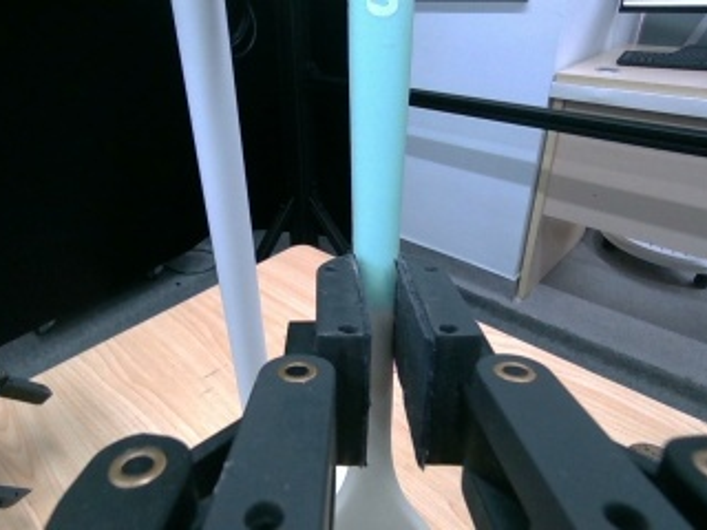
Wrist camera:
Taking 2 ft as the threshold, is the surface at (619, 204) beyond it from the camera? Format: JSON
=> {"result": true}
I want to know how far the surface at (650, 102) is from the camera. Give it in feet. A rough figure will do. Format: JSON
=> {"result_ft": 4}
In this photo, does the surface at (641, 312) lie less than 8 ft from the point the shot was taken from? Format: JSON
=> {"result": true}
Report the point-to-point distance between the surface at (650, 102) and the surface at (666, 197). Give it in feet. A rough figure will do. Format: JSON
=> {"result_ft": 1}
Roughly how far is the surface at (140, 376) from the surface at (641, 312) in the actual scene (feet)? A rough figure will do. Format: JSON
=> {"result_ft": 5}
